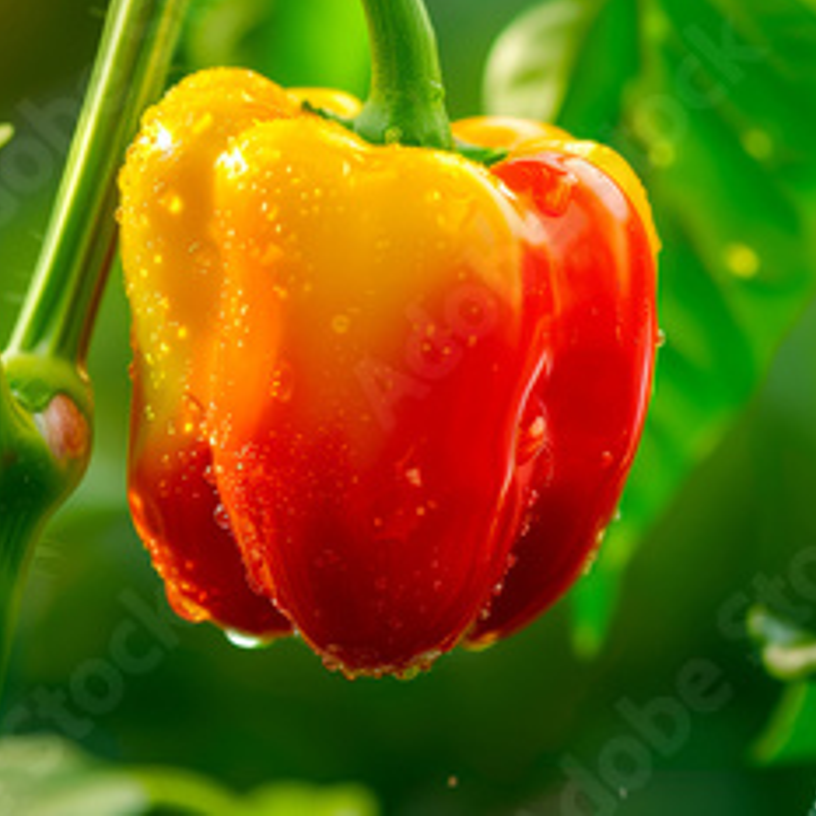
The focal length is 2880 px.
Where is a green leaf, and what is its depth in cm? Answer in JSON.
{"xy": [702, 176], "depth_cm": 51.7}
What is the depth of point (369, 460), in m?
0.388
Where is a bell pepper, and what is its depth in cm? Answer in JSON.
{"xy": [379, 365], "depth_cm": 38.5}
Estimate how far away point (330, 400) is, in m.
0.386
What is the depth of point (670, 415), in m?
0.504
